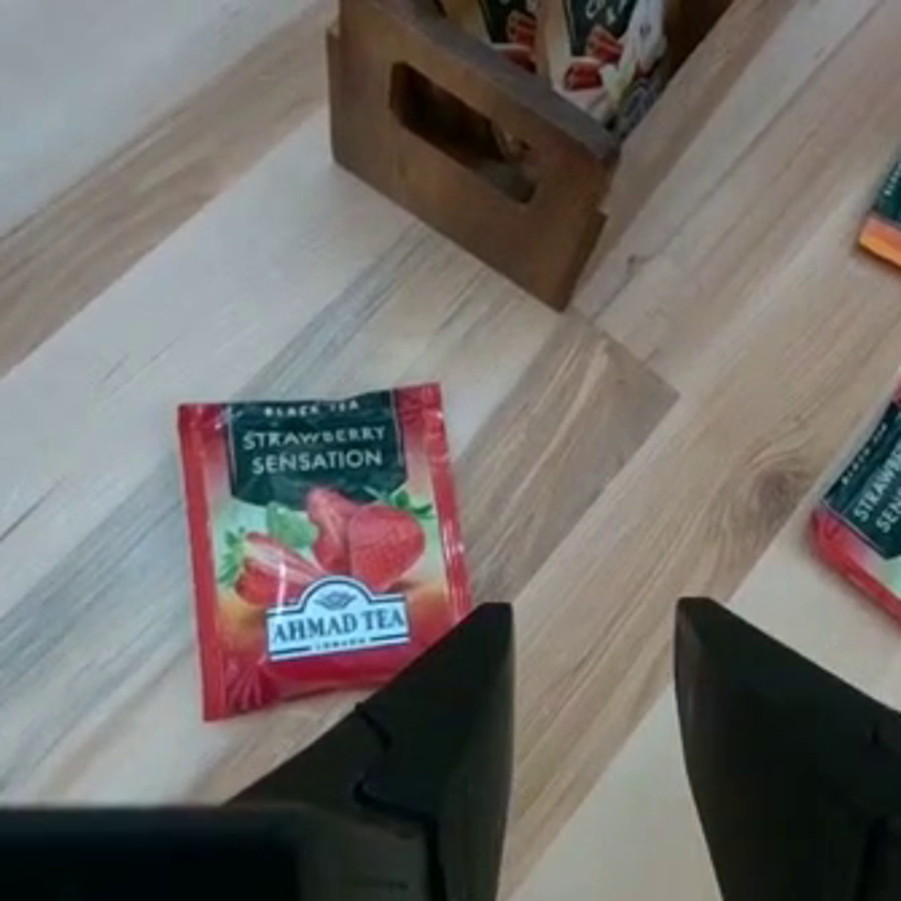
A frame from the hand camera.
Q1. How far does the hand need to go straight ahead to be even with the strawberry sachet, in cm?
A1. 9.5 cm

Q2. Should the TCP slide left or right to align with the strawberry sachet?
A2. left

